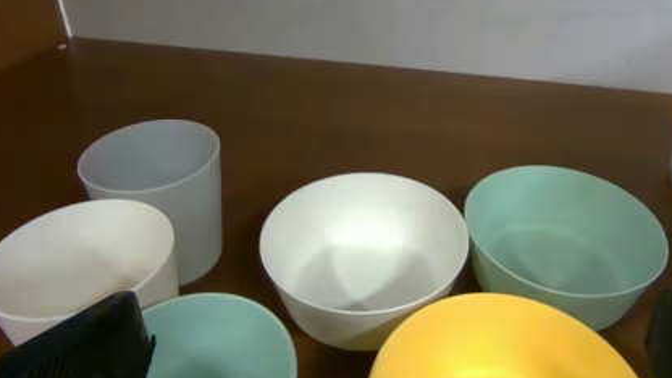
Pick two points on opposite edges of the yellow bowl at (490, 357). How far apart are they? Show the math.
Physical span: about 11.0 cm
Opposite edges: (377, 357), (621, 357)
Span in pixels = 621 - 377 = 244 px
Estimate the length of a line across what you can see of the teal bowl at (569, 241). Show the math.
Physical span: about 11.7 cm
Opposite edges: (466, 206), (657, 275)
Span in pixels = sqrt((657 - 466)^2 + (275 - 206)^2) = 203 px
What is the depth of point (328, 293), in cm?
31.9
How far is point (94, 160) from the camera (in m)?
0.300
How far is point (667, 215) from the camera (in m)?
0.403
